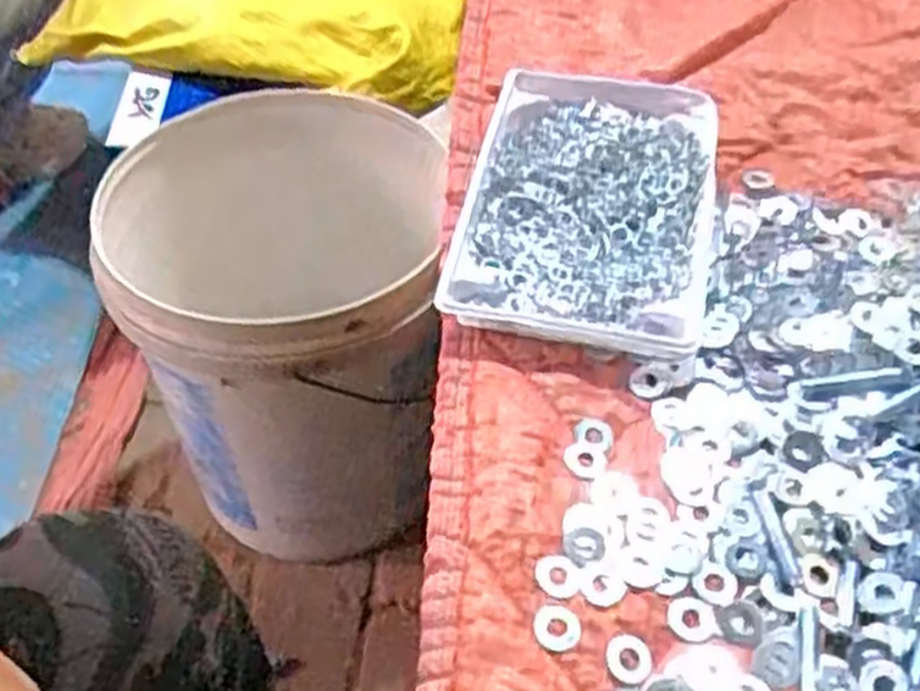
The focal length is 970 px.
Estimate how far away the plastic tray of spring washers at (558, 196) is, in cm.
62.6
